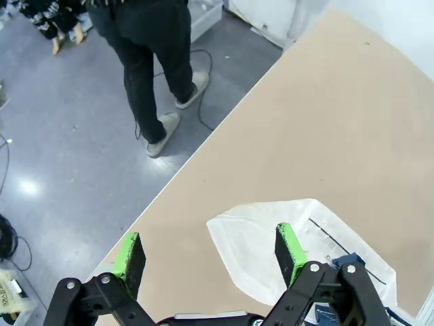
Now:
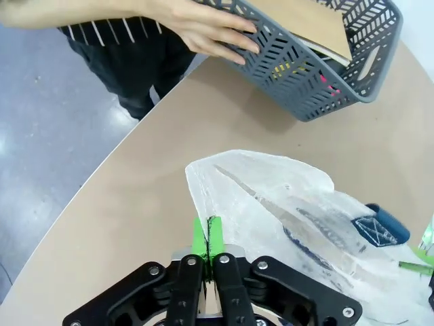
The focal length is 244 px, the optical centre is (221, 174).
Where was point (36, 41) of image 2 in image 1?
[70, 90]
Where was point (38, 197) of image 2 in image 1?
[80, 239]
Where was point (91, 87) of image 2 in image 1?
[128, 136]
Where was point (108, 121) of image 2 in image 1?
[147, 167]
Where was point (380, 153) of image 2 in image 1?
[399, 181]
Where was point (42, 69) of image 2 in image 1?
[79, 118]
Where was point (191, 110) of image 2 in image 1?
[222, 160]
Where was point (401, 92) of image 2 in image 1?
[415, 116]
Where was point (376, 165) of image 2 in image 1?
[396, 192]
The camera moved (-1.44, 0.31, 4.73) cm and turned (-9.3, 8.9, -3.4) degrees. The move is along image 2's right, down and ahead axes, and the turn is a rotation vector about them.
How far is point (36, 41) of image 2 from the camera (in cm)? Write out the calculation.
Same point in image 1: (70, 90)
Lens distortion: too large to triangulate
Depth ≈ 119.7 cm
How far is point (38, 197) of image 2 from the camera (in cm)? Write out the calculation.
Same point in image 1: (80, 239)
Lens distortion: too large to triangulate
Depth ≈ 114.6 cm
